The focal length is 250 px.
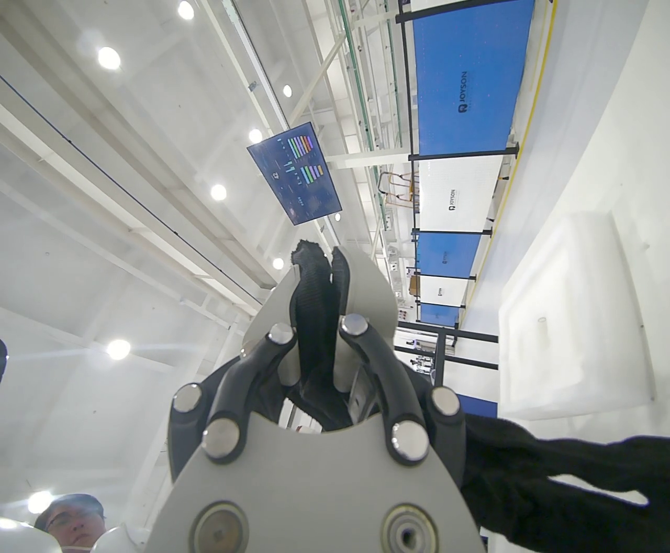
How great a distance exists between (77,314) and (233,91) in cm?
387.7

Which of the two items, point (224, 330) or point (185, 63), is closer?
point (185, 63)

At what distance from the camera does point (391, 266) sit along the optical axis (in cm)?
623.0

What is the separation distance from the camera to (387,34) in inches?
155.73

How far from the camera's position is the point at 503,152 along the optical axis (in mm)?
2574

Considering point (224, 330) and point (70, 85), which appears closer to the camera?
point (70, 85)

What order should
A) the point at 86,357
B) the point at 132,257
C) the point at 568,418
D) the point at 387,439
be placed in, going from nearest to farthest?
the point at 387,439 < the point at 568,418 < the point at 86,357 < the point at 132,257

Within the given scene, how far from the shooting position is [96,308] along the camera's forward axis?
3.38 meters

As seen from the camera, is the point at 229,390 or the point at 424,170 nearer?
the point at 229,390

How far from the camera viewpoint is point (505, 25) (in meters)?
1.88

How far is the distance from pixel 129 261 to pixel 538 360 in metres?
4.74

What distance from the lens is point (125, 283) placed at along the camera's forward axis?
3.70 m

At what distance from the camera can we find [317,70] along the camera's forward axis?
453.9cm

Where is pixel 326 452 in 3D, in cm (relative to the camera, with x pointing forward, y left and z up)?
(5.7, 0.0, -4.4)

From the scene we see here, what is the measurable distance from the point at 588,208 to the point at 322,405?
0.42m

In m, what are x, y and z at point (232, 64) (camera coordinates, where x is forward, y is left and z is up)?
(3.466, 1.358, 2.846)

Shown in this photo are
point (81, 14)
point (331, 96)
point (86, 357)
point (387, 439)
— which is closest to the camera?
point (387, 439)

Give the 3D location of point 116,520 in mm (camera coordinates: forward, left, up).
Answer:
(3175, 3057, -3739)

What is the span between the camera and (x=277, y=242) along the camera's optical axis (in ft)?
16.94

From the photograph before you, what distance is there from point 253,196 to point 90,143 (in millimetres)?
2309

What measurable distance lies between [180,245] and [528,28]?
466.0 cm

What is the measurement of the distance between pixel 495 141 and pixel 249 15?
3.79 meters

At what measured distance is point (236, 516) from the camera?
1.81 inches
